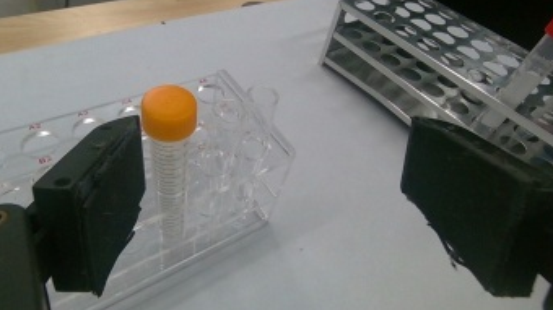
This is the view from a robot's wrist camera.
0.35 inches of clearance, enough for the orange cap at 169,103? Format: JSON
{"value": false}
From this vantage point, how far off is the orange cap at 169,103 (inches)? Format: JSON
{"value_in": 5.1}
